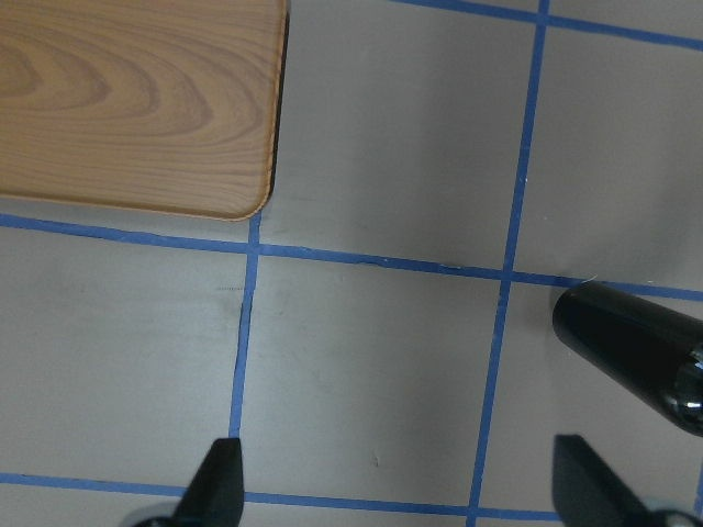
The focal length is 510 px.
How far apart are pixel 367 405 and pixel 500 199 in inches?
9.25

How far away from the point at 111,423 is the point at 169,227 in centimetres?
19.1

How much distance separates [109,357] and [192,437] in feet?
0.35

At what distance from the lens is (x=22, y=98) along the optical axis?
439mm

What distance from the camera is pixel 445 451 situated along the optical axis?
50.0 centimetres

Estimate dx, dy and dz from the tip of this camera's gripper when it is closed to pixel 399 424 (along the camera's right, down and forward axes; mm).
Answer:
(30, 99, 334)

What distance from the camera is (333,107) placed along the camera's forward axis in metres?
0.46

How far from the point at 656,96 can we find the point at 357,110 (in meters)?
0.29

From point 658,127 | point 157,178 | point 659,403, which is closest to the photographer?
point 659,403

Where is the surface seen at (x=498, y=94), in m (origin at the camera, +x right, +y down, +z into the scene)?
(0.132, -0.156, 0.473)

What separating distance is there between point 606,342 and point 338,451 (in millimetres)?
263

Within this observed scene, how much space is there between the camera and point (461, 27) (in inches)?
18.31

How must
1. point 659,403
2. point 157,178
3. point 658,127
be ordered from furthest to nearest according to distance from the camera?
point 658,127 → point 157,178 → point 659,403

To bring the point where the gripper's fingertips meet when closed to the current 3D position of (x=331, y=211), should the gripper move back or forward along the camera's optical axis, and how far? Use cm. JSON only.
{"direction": "forward", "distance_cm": 31.0}

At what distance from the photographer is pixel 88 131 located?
44.6 cm

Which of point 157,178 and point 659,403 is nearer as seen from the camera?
point 659,403

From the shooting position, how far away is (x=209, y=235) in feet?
1.52

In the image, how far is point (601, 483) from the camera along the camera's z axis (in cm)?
11.9

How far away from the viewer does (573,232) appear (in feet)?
1.61

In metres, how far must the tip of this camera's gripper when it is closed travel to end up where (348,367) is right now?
0.33

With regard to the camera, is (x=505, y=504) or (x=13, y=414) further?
(x=505, y=504)

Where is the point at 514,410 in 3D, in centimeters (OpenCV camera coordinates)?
(15.6, 14.6, 50.2)

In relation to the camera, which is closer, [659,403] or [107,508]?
[659,403]

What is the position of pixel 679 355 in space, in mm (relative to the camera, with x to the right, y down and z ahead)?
(204, 59, 320)

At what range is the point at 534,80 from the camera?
0.47 metres

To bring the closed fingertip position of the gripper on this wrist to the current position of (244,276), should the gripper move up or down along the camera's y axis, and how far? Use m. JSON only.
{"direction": "up", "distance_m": 0.046}

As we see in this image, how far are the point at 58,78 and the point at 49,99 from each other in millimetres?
20
